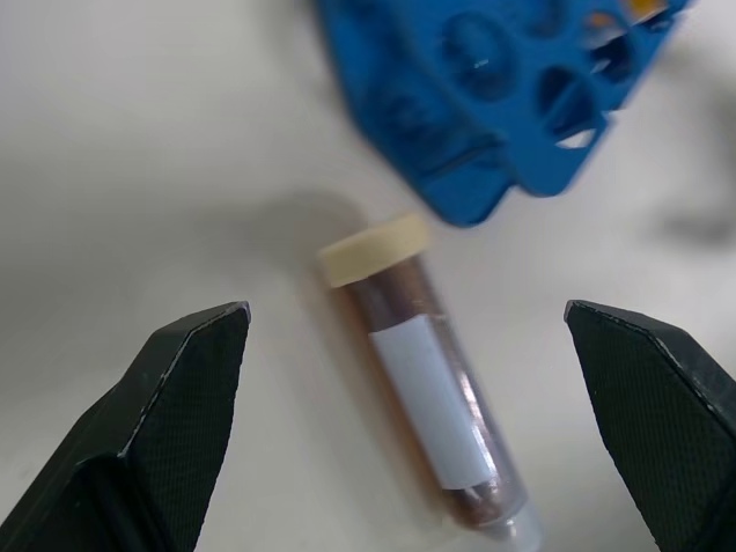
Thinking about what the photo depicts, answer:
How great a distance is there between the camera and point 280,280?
6.15 inches

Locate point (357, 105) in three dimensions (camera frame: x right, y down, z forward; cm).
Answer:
(-0.4, -6.2, 16.6)

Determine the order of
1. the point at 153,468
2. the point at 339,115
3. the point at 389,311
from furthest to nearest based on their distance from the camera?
the point at 339,115
the point at 389,311
the point at 153,468

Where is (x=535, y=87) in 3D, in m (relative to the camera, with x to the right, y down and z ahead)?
(0.057, -0.065, 0.155)

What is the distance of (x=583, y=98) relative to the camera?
164 millimetres

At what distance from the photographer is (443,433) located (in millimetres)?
151

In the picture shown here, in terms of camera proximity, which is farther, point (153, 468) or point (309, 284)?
point (309, 284)

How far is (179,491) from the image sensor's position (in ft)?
0.218

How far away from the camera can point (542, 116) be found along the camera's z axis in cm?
15.7

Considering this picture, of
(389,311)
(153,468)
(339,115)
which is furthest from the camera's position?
(339,115)

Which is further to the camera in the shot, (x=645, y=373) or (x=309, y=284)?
(x=309, y=284)

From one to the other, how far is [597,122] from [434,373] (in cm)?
10.7

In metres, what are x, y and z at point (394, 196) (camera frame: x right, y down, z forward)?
(0.010, -0.032, 0.180)

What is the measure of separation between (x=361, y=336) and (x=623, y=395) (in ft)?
0.329

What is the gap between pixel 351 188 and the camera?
172 mm

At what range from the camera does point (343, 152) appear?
0.566ft

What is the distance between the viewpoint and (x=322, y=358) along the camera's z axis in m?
0.160

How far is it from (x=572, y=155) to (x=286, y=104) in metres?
0.103

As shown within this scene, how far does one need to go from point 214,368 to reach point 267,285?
0.074 meters

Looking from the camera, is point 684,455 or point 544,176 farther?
point 544,176

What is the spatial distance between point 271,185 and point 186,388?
0.331 ft

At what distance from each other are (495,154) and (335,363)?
9.0cm

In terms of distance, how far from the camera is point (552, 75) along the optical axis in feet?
0.525
